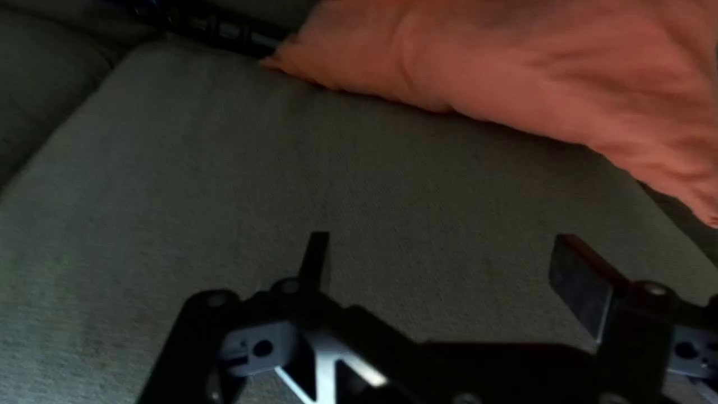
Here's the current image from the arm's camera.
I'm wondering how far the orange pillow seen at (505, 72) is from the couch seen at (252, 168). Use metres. It comes to 0.206 m.
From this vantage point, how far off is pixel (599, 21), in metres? 0.265 m or so.
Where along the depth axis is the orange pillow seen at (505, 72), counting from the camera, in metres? Approximately 0.298 m.
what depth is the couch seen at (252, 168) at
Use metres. That's 0.333 m.
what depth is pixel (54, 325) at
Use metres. I'd estimate 0.234 m.
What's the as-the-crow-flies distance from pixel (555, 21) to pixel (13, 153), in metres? Estimated: 0.460 m.
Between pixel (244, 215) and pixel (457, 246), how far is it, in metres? 0.156 m or so.
